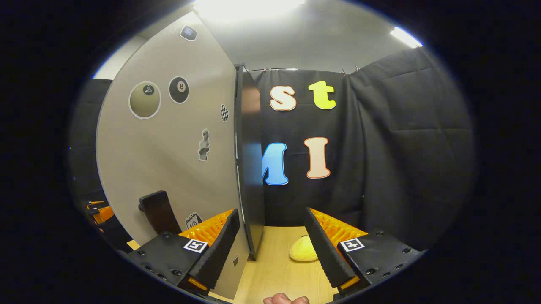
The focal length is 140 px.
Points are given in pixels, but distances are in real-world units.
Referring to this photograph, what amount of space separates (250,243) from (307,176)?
0.598 meters

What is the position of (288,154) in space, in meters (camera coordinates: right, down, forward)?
(0.111, -0.004, 0.861)

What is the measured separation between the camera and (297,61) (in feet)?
2.882

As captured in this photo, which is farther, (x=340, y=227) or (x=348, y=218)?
(x=348, y=218)

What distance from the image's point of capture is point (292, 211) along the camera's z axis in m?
0.852

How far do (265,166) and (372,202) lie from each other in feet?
2.356

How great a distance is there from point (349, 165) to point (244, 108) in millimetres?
768

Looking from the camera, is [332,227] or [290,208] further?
[290,208]

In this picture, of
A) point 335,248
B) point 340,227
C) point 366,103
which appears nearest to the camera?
point 335,248

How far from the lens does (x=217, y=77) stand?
23.8 cm

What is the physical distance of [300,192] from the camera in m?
0.855

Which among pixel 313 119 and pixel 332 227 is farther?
pixel 313 119

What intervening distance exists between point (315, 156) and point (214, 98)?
0.756m

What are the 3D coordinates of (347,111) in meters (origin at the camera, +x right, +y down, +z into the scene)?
(0.553, -0.361, 0.824)

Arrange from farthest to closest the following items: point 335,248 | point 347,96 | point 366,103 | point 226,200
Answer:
point 347,96 → point 366,103 → point 226,200 → point 335,248

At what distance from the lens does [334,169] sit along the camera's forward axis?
2.750 ft

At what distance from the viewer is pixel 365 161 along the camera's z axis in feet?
2.293

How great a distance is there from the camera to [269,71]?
0.865 meters

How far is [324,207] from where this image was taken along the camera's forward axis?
32.88 inches

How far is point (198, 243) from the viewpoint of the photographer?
62 millimetres

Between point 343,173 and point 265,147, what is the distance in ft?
1.857

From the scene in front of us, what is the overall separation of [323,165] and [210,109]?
796 mm

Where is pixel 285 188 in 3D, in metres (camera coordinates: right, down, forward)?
(0.093, 0.248, 0.857)
